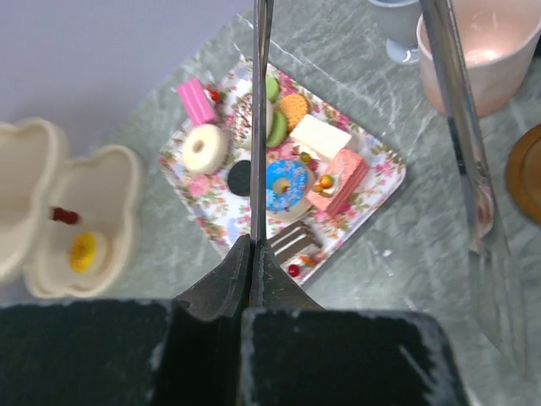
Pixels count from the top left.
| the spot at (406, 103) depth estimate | 35.9 cm |
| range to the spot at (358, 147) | 36.3 cm |
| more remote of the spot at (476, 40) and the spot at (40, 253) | The spot at (40, 253) |
